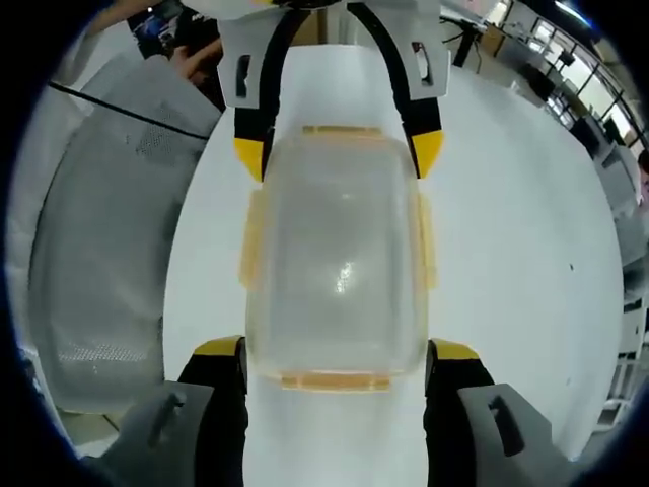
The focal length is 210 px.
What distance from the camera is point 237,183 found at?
0.730 ft

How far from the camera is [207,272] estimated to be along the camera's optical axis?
195 mm

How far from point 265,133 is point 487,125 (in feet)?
1.232

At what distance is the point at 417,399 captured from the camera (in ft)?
0.521

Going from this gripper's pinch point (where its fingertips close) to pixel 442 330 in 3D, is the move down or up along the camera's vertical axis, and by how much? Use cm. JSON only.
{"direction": "down", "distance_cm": 2.5}

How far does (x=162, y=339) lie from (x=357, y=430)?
0.238 m

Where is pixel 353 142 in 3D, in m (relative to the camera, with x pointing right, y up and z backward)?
(0.017, 0.086, -0.162)

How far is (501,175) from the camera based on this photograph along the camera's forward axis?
0.229 metres

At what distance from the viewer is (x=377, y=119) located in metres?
0.249

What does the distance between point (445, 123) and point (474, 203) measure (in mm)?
140

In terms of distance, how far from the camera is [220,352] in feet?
0.269

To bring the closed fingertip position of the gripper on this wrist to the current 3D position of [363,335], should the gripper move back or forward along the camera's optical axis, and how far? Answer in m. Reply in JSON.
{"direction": "forward", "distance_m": 0.025}

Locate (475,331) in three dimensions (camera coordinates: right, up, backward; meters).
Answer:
(0.148, -0.088, -0.175)

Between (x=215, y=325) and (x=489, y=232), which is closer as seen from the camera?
(x=215, y=325)

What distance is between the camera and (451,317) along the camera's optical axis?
18.1 centimetres

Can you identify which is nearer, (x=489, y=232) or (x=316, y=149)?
(x=316, y=149)

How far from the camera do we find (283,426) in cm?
15.2

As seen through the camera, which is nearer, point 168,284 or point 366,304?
point 366,304

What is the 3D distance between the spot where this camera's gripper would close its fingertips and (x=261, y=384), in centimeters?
11.5

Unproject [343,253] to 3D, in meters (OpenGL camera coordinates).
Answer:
(0.008, -0.005, -0.166)

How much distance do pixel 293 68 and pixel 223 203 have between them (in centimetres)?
30.5

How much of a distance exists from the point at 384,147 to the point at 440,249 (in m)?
0.114

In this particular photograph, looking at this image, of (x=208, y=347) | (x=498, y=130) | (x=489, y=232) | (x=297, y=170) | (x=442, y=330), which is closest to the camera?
(x=208, y=347)

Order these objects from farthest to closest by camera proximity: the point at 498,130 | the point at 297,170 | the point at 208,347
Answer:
the point at 498,130 → the point at 297,170 → the point at 208,347

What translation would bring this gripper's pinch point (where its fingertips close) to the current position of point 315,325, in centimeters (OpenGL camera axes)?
(-2.4, -0.4, -2.7)

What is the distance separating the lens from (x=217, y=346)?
0.087 meters

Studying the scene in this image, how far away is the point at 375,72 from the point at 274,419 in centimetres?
52.4
